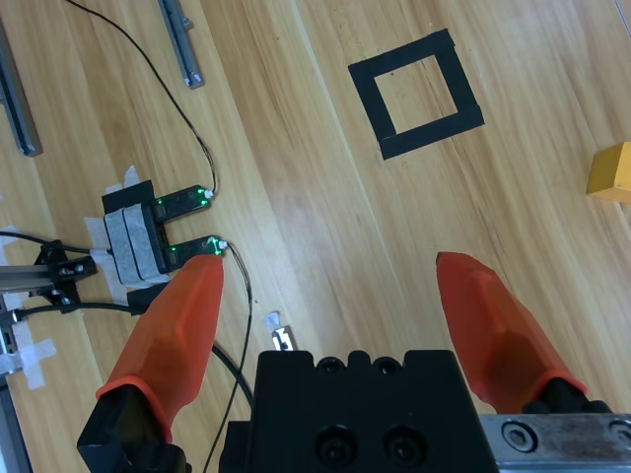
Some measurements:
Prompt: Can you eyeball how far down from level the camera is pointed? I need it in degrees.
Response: 84°

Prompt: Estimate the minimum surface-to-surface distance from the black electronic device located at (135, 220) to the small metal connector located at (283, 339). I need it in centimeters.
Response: 7.7 cm

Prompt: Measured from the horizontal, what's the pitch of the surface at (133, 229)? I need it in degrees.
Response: 1°

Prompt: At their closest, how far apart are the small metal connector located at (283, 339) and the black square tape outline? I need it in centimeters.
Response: 18.4 cm

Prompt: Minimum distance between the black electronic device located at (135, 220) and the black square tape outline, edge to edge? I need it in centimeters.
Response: 16.9 cm

